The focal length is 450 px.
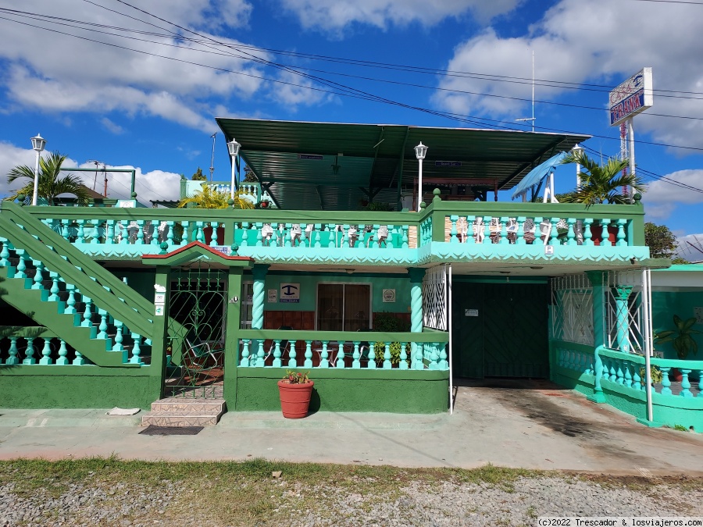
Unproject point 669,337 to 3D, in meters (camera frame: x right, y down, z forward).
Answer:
(8.64, 2.02, 12.29)

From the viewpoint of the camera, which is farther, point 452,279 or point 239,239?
point 452,279

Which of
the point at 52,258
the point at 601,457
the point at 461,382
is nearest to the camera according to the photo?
the point at 601,457

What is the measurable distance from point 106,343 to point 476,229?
694cm

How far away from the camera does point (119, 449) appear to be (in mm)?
6180

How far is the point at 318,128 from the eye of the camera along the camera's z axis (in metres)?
12.4

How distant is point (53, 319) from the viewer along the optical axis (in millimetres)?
7824

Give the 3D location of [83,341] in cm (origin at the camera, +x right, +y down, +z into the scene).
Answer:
(-462, 135, 781)

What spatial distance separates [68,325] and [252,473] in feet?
15.3

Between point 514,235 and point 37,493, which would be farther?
point 514,235

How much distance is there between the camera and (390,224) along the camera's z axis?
31.1 ft

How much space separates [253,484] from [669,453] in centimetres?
568

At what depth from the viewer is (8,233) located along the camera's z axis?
26.5 ft

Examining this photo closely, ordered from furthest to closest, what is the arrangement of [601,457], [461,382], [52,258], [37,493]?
[461,382]
[52,258]
[601,457]
[37,493]

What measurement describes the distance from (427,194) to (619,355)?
915 centimetres

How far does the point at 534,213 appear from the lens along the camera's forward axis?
8.45 meters

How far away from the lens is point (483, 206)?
845 centimetres

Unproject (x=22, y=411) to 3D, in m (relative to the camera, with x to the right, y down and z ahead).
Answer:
(-5.57, 2.51, 7.65)

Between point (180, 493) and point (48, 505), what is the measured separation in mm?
1247

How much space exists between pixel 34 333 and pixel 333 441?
18.1 feet

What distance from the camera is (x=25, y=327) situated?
7.81m

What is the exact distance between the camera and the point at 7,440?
6484mm

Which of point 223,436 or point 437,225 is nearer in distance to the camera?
point 223,436
